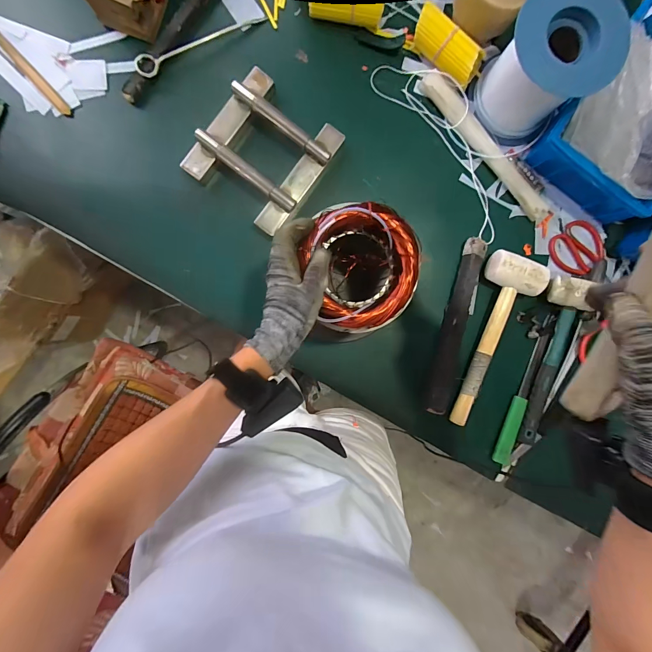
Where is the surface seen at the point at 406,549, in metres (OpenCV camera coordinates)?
(0.094, 0.261, 0.394)

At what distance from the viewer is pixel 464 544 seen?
1.321 m

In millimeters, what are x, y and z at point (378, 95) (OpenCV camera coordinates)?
(88, -387, 556)

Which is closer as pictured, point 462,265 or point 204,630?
point 204,630

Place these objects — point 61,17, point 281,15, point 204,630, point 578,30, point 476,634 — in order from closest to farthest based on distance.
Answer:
1. point 204,630
2. point 578,30
3. point 281,15
4. point 61,17
5. point 476,634

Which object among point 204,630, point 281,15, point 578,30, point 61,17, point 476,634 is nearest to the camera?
point 204,630

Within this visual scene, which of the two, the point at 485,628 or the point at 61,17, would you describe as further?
the point at 485,628

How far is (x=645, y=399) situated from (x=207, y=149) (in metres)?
0.584

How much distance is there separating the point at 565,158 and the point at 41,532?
2.411 feet

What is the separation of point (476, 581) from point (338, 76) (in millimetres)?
1666

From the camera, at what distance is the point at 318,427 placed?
0.473m

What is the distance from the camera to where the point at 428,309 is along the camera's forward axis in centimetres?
56.7

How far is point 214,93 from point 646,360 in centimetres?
64.1

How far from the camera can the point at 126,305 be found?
119.8cm

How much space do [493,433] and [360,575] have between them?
0.453 m

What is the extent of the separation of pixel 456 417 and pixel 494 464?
10.5 cm

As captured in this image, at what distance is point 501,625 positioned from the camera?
1.262 metres

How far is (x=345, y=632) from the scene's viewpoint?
6.97 inches

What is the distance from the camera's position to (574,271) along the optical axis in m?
0.555

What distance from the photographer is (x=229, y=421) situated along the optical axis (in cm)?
32.5

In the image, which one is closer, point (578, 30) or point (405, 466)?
point (578, 30)

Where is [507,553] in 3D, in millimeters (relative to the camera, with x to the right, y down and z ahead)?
(789, 988, 1470)

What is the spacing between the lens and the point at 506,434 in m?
0.572
